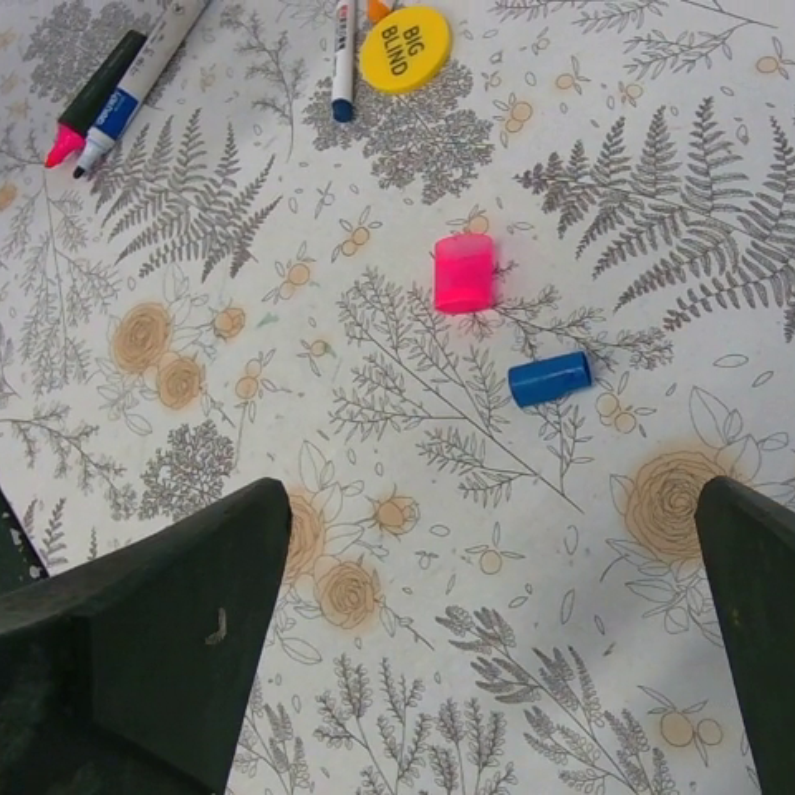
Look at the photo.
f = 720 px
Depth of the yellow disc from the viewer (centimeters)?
36.4 cm.

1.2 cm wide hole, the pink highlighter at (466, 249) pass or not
No.

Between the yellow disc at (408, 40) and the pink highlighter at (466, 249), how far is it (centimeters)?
13.5 cm.

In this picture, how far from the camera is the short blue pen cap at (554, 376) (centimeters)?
28.0 cm.

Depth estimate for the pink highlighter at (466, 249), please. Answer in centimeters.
30.9 cm.

